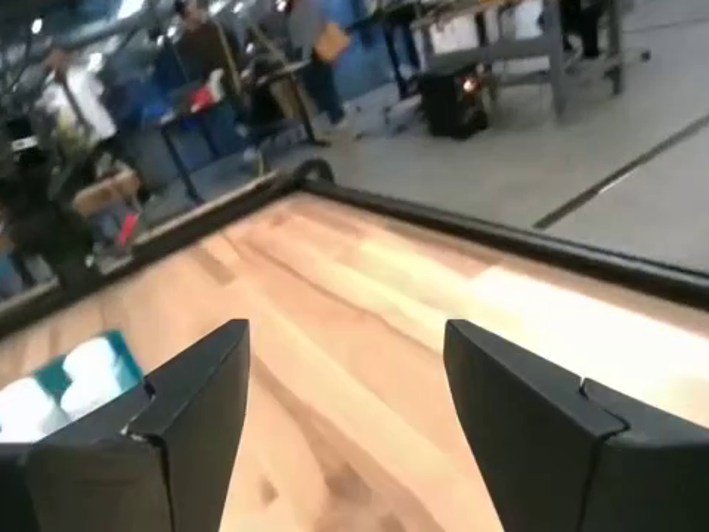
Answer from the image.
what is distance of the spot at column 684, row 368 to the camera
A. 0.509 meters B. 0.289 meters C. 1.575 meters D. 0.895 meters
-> B
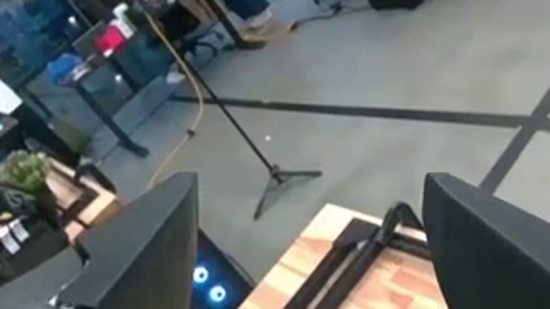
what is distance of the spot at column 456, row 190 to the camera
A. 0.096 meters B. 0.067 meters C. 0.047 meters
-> A
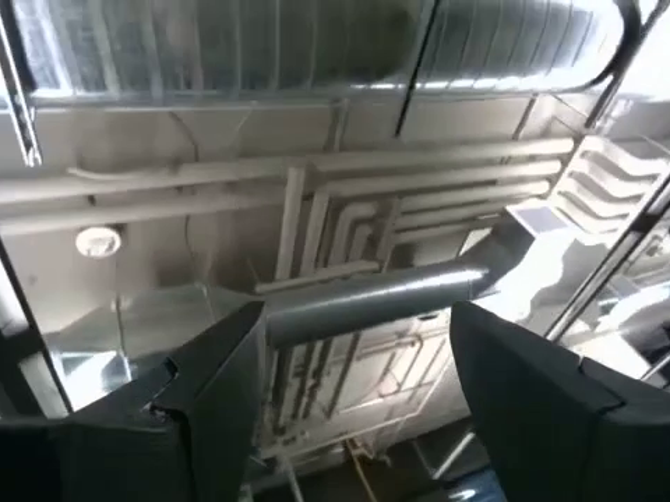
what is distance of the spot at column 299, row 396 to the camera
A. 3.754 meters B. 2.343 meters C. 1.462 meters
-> A
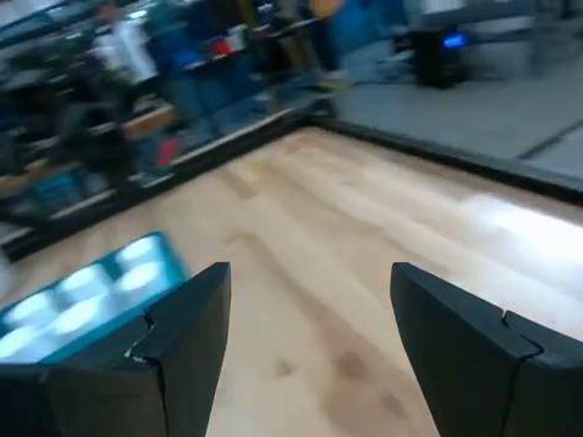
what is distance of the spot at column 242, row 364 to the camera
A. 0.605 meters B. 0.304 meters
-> B
